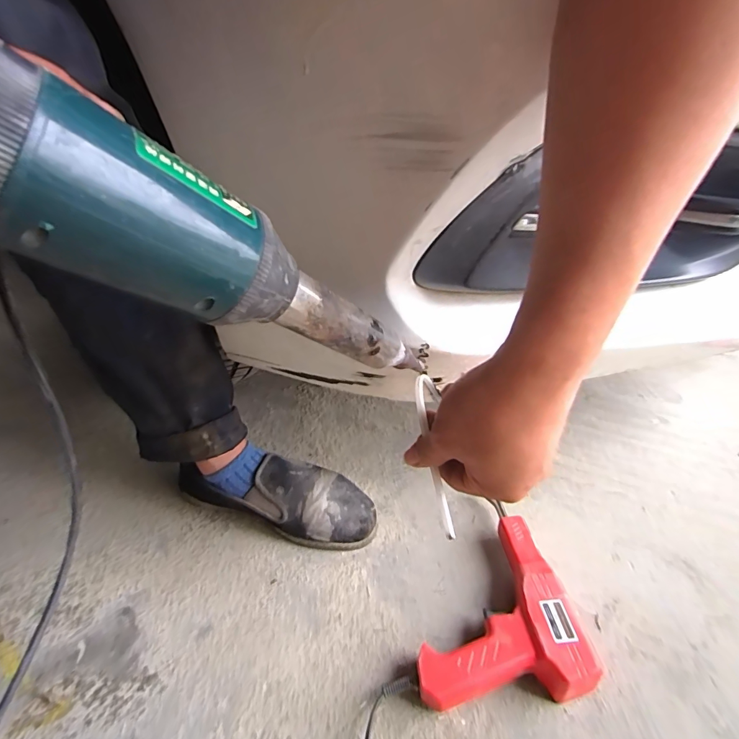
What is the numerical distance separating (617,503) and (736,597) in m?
0.136

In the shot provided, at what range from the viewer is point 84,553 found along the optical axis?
1.551 feet

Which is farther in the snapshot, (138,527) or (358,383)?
(138,527)

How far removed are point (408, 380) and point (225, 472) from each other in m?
0.254

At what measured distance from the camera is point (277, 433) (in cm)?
65.1

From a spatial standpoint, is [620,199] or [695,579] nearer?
[620,199]

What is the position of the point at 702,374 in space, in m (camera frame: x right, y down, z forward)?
(0.659, 0.010, 0.798)

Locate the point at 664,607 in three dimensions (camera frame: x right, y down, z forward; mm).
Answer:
(300, 242, 407)

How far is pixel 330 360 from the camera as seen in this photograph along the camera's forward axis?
1.237 ft

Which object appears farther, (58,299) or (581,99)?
(58,299)

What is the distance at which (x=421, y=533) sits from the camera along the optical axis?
0.493m

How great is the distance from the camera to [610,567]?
1.459ft

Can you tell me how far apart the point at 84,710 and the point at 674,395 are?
2.977ft

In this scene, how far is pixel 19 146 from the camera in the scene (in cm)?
11.3

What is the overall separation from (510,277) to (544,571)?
29.1 cm

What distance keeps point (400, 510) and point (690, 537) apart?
13.52 inches

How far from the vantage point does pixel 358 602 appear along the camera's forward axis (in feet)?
1.386

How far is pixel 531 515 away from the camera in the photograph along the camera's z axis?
0.507 m

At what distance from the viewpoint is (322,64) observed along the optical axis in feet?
0.874

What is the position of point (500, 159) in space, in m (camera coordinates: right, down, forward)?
(0.086, -0.138, 0.267)

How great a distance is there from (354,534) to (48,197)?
1.385 ft

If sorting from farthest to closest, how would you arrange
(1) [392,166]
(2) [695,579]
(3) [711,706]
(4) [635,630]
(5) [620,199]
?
(2) [695,579] → (4) [635,630] → (3) [711,706] → (1) [392,166] → (5) [620,199]

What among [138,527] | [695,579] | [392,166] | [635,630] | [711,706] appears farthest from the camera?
[138,527]
